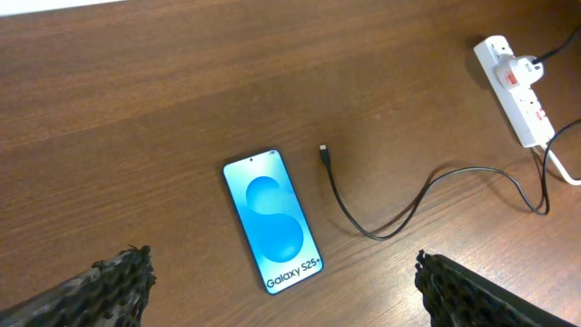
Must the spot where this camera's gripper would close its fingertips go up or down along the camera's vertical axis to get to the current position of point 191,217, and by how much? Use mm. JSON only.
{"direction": "down", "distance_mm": 26}

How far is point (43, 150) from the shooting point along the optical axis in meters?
0.301

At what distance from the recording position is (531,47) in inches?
23.40

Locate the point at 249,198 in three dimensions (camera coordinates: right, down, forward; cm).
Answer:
(-4.9, 4.0, 34.4)

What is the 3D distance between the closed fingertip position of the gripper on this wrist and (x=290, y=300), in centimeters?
27.3

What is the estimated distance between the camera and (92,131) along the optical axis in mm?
319

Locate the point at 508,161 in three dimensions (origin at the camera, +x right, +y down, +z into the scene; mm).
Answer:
(371, -5, 498)

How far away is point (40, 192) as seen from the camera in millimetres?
292

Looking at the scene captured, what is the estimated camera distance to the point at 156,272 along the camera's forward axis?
1.004ft

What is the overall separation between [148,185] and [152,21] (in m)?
0.209

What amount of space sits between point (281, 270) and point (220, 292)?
7.1 centimetres

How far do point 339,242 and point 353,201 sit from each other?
58 millimetres

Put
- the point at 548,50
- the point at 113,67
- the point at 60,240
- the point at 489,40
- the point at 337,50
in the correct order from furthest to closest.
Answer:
the point at 548,50 → the point at 489,40 → the point at 337,50 → the point at 113,67 → the point at 60,240

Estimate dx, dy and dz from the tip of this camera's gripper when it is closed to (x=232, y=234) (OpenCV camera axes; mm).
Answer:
(-66, 47, 242)

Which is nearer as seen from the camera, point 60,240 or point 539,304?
point 60,240

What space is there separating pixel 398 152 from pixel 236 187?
0.244m

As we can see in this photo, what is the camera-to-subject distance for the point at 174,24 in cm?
37.6

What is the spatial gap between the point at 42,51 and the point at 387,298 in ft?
1.637

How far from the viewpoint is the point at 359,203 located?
1.295 feet

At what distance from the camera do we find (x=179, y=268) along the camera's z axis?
0.313 m

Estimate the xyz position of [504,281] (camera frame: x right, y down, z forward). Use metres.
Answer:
(0.320, 0.176, 0.438)

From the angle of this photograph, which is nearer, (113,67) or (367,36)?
(113,67)

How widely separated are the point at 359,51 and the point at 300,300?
36.6 centimetres

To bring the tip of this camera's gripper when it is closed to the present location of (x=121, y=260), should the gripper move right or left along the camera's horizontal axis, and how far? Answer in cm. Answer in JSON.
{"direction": "left", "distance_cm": 4.9}

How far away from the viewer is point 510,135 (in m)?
0.515

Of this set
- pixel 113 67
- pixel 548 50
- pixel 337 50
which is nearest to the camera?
pixel 113 67

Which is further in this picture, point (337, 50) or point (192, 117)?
point (337, 50)
